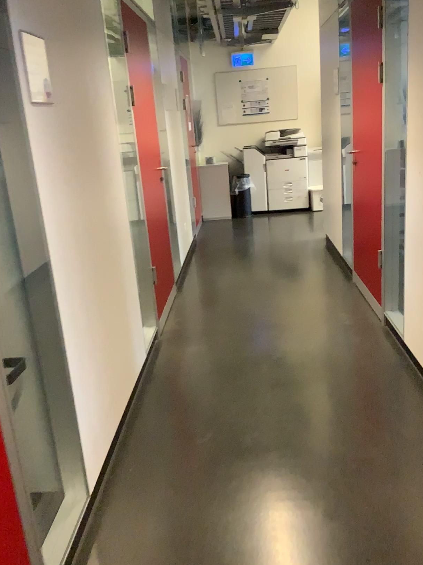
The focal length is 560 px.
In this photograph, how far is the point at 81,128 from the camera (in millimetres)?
2306

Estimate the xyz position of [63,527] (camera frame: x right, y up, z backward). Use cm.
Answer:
(-52, -86, -198)

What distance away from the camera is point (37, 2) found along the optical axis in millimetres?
1851

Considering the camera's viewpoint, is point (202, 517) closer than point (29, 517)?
No

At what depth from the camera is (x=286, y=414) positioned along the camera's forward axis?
8.83 feet

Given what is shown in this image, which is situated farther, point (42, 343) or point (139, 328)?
point (139, 328)

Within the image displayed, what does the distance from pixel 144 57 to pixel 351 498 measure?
327 centimetres

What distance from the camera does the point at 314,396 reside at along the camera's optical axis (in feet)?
9.30

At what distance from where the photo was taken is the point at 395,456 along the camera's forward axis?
7.53ft

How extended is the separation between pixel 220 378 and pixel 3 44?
6.71ft

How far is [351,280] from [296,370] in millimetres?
1702

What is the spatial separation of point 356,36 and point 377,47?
15.7 inches

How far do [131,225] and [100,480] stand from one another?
66.3 inches

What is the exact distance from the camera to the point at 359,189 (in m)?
4.03

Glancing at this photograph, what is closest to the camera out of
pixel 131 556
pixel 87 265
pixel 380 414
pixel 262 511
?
pixel 131 556

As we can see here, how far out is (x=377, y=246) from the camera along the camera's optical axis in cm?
363

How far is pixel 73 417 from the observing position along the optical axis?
1984 millimetres

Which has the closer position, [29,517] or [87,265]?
[29,517]

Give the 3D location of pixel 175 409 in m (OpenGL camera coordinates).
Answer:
(-0.18, -0.65, -2.85)

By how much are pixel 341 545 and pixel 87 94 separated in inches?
79.7

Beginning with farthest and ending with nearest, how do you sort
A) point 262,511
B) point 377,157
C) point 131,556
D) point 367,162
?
point 367,162, point 377,157, point 262,511, point 131,556

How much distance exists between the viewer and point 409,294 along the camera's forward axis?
2.76 metres

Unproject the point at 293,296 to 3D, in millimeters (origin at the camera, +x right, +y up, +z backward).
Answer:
(646, -111, -4360)
